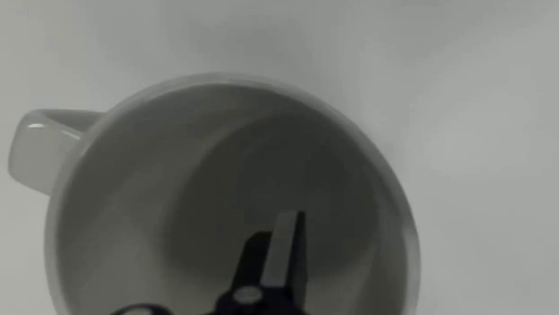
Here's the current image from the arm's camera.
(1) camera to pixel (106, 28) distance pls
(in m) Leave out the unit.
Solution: 0.267
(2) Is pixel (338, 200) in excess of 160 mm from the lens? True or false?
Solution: True.
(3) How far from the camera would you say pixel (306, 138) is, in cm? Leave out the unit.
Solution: 24.8
